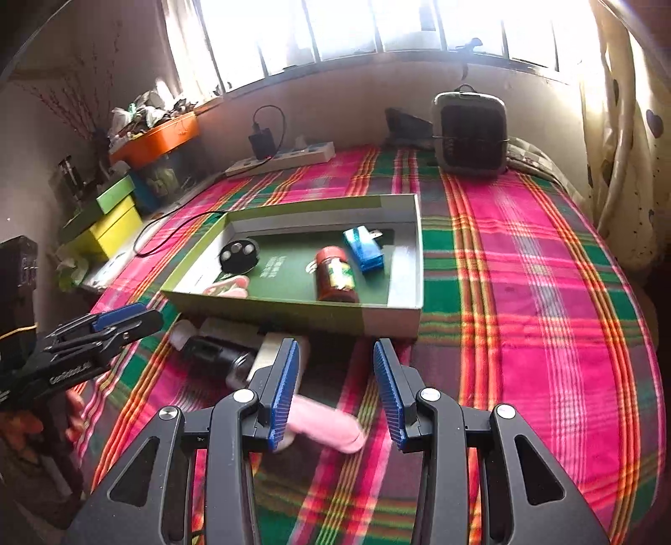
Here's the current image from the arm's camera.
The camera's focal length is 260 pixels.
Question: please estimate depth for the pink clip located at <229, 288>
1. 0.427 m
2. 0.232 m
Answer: 2.

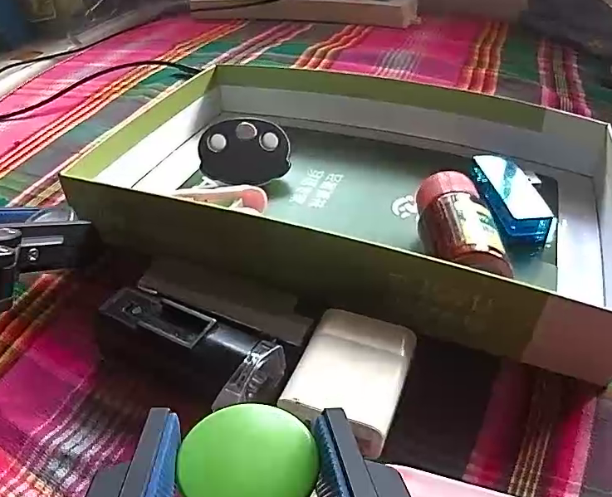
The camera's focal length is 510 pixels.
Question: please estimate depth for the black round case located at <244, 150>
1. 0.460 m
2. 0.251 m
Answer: 2.

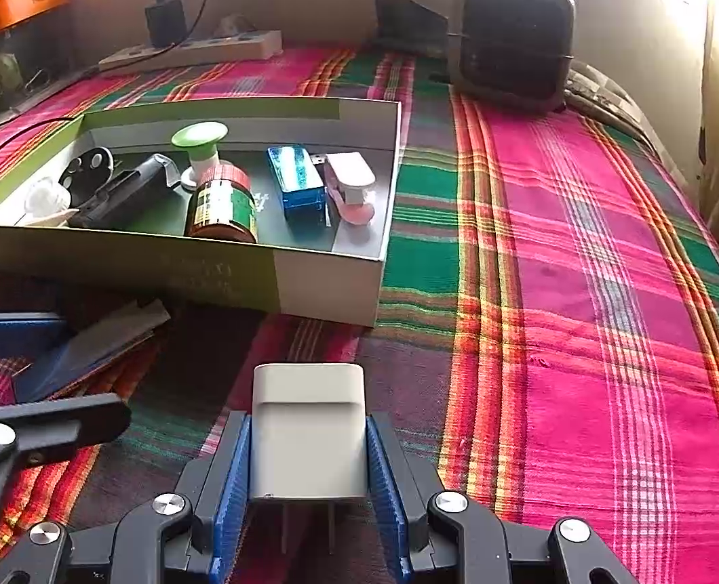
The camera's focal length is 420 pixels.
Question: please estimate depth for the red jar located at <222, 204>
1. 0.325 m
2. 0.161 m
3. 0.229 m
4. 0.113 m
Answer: 2.

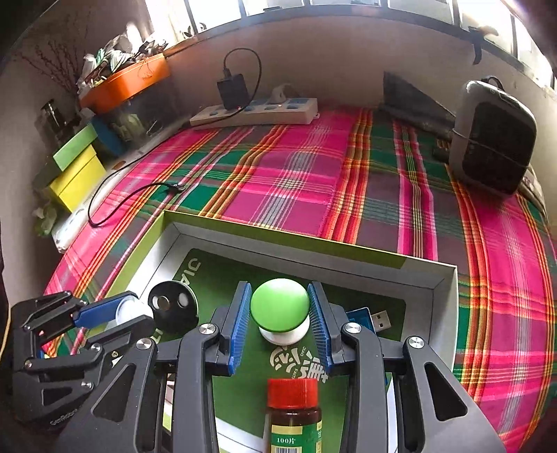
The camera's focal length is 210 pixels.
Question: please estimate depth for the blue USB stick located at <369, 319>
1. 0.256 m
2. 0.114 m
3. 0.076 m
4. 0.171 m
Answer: 2.

